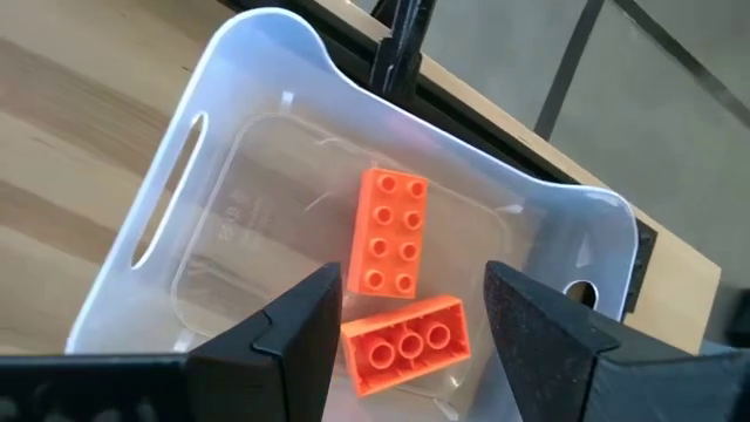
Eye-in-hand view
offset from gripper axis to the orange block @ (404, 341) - 1 mm to the right, then 81 mm down
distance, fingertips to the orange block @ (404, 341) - 108 mm
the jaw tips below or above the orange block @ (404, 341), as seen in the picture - above
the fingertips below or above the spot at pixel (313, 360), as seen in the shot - above
